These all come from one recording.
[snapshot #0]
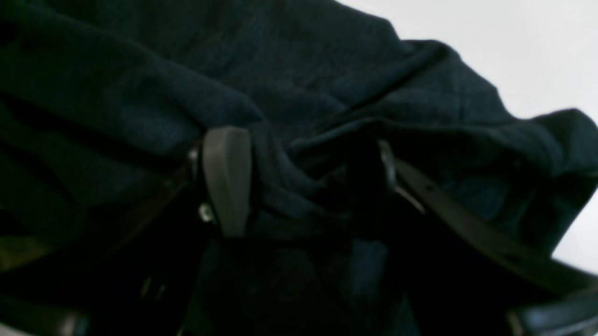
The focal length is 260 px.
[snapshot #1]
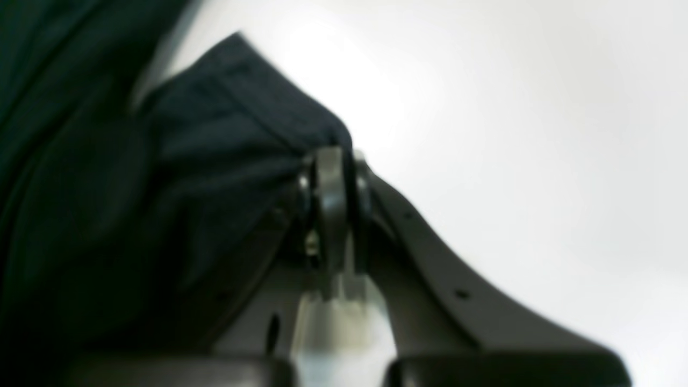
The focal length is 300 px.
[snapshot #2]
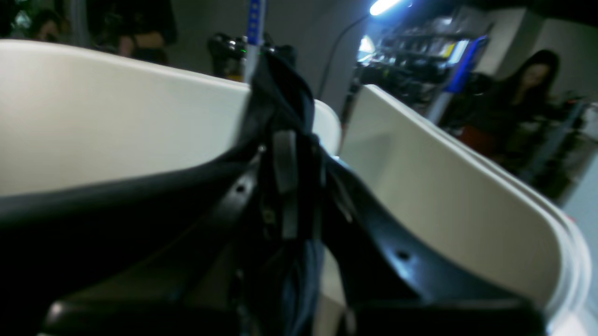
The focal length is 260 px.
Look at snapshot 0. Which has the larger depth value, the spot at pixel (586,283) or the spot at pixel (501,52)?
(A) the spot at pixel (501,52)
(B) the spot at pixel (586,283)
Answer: (A) the spot at pixel (501,52)
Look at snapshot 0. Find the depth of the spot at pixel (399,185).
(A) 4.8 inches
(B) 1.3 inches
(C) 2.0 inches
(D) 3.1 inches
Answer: (D) 3.1 inches
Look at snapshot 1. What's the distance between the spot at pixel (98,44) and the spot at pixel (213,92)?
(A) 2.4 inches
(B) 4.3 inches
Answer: (A) 2.4 inches
